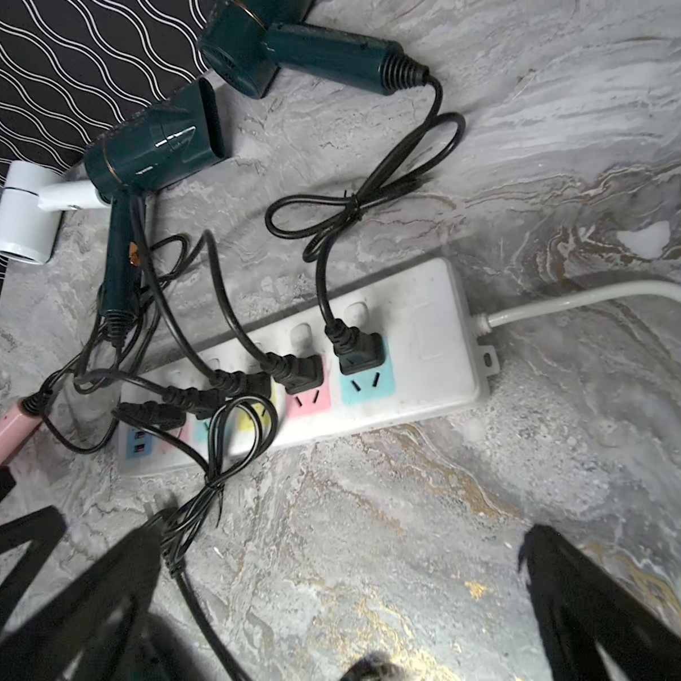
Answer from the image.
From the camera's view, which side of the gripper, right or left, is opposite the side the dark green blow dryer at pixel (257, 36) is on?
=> right
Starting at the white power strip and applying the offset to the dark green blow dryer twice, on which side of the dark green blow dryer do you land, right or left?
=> left
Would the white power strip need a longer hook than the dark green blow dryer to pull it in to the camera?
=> no
